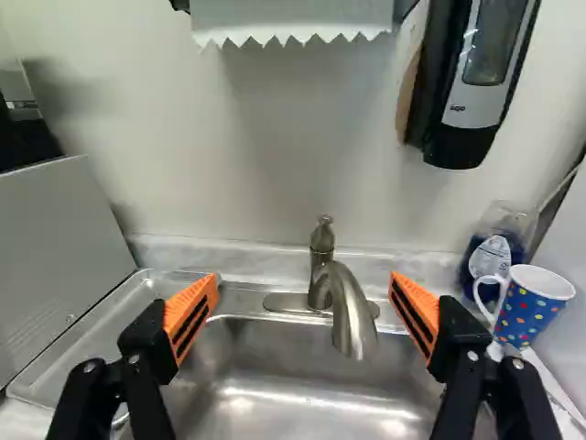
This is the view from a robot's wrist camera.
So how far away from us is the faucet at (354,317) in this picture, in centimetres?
23.5 cm.
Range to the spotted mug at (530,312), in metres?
0.345 m.
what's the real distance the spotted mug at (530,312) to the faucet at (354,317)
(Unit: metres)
0.339 m.
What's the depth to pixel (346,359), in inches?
18.4 in.
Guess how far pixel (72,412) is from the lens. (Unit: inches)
3.2 in.
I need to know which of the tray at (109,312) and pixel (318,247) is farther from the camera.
The tray at (109,312).
